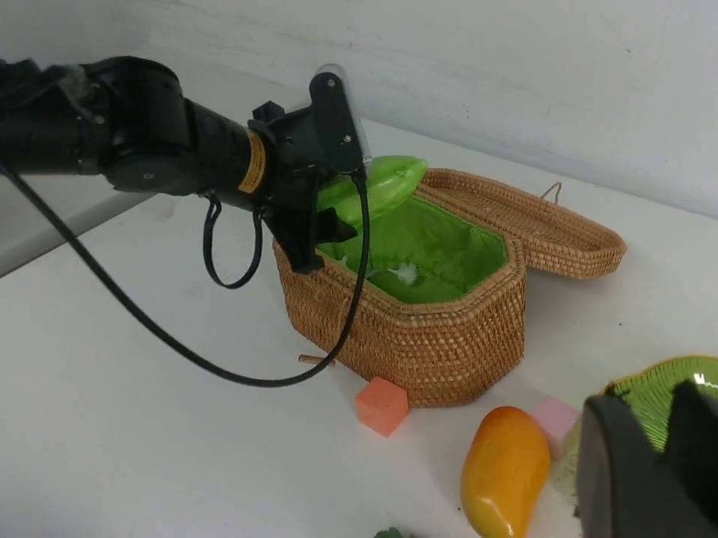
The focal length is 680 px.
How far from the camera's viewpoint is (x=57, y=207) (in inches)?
40.87

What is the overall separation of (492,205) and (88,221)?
1.984 ft

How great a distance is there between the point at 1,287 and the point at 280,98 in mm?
576

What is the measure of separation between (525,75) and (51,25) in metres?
0.965

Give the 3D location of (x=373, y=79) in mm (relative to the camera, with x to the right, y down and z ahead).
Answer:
(25, -315, 1135)

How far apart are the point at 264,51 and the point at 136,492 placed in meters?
0.911

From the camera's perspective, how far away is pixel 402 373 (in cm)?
62.8

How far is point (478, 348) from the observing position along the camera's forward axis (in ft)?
2.017

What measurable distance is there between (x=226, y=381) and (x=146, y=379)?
0.303 ft

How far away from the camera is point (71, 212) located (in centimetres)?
102.3

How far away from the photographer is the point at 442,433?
0.637m

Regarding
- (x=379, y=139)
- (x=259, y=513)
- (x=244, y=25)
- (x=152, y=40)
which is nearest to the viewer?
(x=259, y=513)

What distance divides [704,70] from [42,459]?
812 millimetres

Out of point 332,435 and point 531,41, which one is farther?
point 531,41

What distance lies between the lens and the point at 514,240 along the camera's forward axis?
0.645 metres

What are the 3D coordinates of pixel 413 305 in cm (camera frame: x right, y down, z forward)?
(4.8, 3.2, 58.8)

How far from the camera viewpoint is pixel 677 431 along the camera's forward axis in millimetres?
101

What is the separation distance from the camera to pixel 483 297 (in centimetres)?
58.8

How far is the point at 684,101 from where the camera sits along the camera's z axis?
0.786 m

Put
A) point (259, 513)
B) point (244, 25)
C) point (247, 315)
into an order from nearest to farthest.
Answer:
point (259, 513) < point (247, 315) < point (244, 25)

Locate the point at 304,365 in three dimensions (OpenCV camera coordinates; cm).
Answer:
(-5.9, 10.5, 73.3)

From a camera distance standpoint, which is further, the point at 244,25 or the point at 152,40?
the point at 152,40

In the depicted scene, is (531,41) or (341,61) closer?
(531,41)
